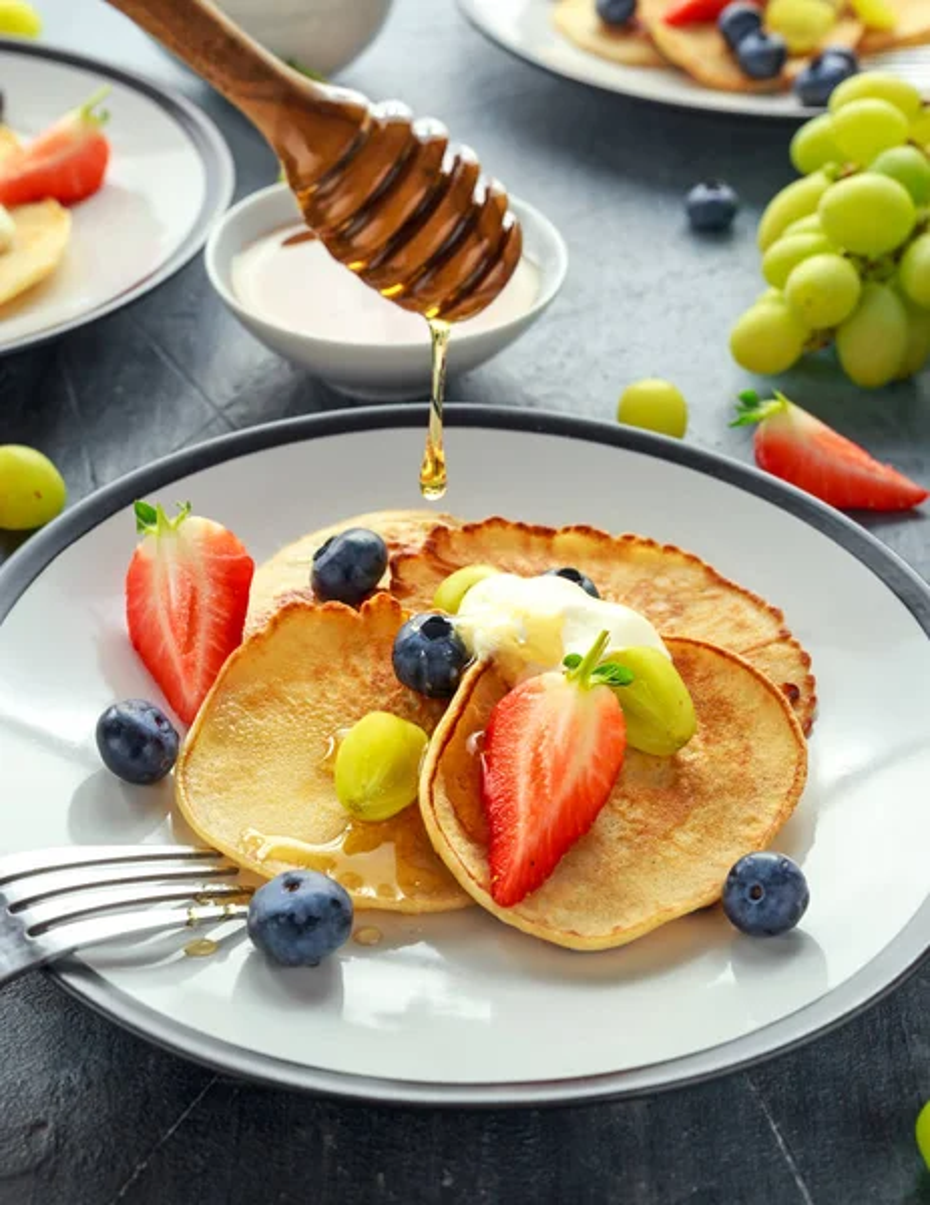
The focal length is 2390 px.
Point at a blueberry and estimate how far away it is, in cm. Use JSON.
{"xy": [300, 918], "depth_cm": 38.1}
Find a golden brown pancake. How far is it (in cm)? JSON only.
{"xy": [629, 583], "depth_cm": 46.2}
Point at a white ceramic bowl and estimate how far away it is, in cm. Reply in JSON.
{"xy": [372, 358], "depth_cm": 53.3}
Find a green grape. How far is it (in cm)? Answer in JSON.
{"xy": [380, 766], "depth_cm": 40.5}
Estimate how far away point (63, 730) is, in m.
0.433
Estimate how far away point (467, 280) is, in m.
0.390
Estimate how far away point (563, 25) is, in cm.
69.8
